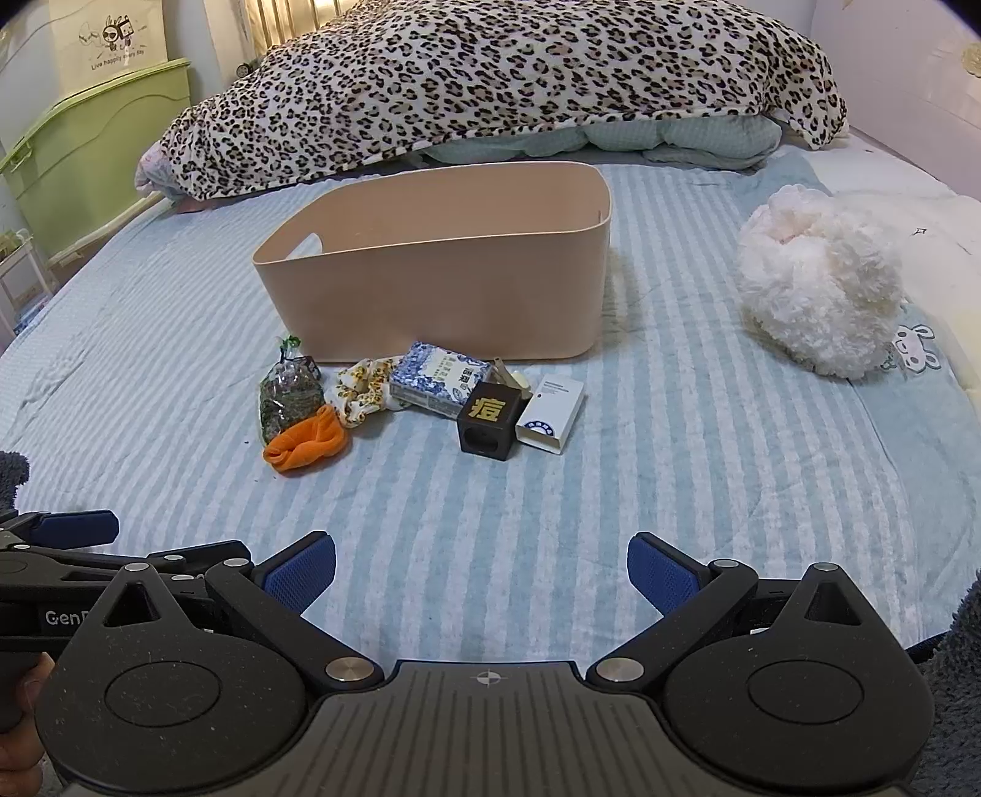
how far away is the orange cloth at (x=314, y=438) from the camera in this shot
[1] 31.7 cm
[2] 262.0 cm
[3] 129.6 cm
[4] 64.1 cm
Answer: [1] 31.7 cm
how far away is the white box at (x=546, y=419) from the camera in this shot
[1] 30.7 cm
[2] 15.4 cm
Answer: [1] 30.7 cm
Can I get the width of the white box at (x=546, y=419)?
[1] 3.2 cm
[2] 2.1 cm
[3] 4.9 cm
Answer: [1] 3.2 cm
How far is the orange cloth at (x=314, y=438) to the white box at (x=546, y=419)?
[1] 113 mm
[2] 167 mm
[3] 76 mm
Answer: [2] 167 mm
